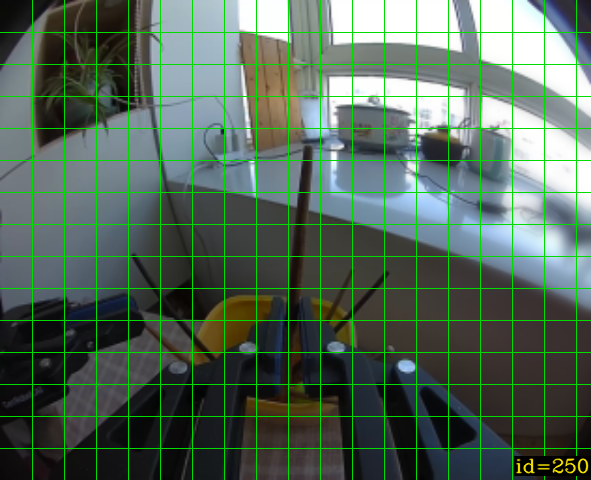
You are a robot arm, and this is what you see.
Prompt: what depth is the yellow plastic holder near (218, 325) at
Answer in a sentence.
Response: Seen from the camera, the yellow plastic holder near (218, 325) lies at a depth of 21.3 centimeters.

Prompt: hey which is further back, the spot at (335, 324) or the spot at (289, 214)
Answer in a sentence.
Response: Of the spot at (335, 324) and the spot at (289, 214), the one sitting further away is the spot at (289, 214).

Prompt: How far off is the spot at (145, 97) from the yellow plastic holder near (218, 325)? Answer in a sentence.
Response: The direct distance between the yellow plastic holder near (218, 325) and the spot at (145, 97) works out to 51.3 centimeters.

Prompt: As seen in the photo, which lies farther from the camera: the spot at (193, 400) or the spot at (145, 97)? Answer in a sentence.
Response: In this photo, of the spot at (193, 400) and the spot at (145, 97), the more distant one is the spot at (145, 97).

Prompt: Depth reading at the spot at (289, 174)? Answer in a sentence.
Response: Looking through the camera, the spot at (289, 174) is about 43.3 centimeters away.

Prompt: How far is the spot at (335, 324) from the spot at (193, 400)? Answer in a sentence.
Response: A string stretched from the spot at (335, 324) to the spot at (193, 400) would measure 16.1 centimeters.

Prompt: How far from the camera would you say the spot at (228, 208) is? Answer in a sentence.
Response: The depth of the spot at (228, 208) is 38.2 centimeters.

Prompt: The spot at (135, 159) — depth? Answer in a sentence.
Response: Judging by eye, the spot at (135, 159) is 40.4 centimeters from the camera.

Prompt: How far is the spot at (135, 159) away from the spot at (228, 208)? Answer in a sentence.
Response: The distance of the spot at (135, 159) from the spot at (228, 208) is about 28.1 centimeters.

